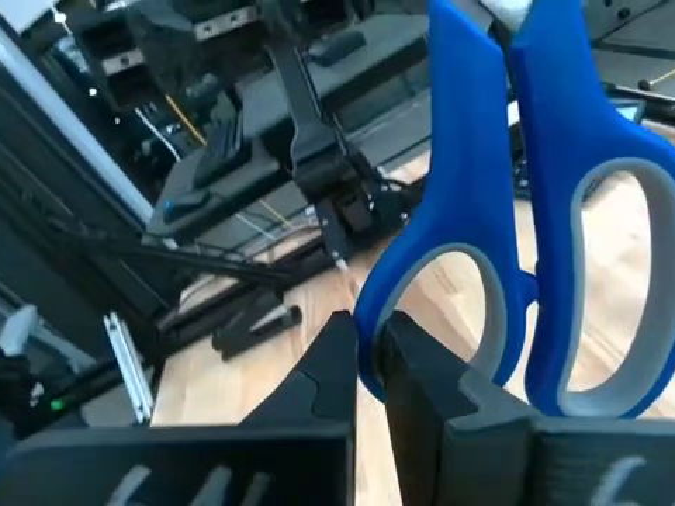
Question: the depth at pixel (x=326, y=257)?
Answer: Roughly 64.9 cm from the viewpoint.

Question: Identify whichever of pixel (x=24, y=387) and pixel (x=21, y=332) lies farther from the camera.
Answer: It would be pixel (x=21, y=332).

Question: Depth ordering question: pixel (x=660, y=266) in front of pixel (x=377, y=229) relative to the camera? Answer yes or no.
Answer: yes

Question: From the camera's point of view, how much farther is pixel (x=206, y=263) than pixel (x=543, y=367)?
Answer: 52.2 cm.

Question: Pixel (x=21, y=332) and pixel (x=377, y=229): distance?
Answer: Roughly 128.3 cm in a straight line.

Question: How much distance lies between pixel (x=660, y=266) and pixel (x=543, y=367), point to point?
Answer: Looks like 3.9 cm.

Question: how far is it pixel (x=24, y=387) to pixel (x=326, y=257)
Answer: I'd say 51.6 cm.

